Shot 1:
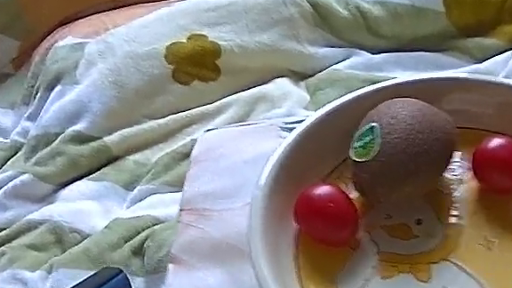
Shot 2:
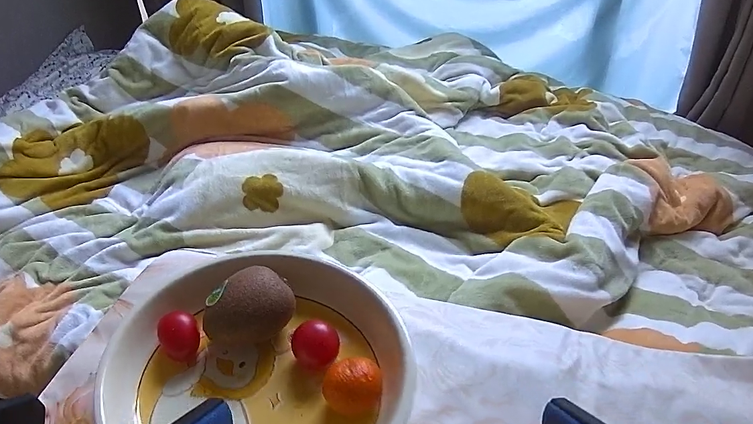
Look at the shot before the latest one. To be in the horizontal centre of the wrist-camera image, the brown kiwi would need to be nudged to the left.
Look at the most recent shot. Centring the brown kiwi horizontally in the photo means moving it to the right.
